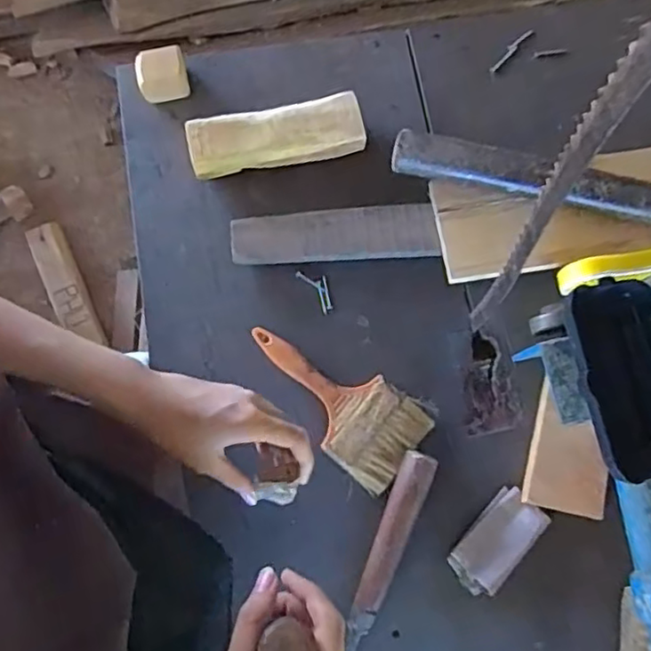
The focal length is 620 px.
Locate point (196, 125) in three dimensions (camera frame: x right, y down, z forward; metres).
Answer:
(-0.129, -0.200, 0.621)

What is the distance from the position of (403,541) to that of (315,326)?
219 millimetres

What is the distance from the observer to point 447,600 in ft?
1.877

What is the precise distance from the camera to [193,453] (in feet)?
1.464

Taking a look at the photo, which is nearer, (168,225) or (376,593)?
(376,593)

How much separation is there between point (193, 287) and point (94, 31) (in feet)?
3.377

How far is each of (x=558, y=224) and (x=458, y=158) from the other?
0.380 ft

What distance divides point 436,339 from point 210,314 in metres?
0.228

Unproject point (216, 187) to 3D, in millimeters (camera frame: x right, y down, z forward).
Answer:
(-115, -146, 654)

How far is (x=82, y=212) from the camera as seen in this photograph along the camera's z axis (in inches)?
55.14

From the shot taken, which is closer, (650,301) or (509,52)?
(650,301)

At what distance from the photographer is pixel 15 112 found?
146.6cm

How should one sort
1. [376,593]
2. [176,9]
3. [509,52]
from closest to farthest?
1. [376,593]
2. [509,52]
3. [176,9]

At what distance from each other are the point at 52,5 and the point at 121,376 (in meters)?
1.286

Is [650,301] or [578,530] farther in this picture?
[578,530]

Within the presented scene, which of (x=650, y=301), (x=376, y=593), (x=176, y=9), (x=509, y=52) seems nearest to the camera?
(x=650, y=301)

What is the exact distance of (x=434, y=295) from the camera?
618 mm

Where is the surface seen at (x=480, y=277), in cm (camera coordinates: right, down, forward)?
(15.1, -4.7, 60.6)

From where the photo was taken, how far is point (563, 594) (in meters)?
0.575

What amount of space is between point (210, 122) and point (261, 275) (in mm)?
161

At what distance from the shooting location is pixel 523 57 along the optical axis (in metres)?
0.685

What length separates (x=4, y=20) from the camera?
4.696 ft

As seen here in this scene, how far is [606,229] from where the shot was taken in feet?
1.963
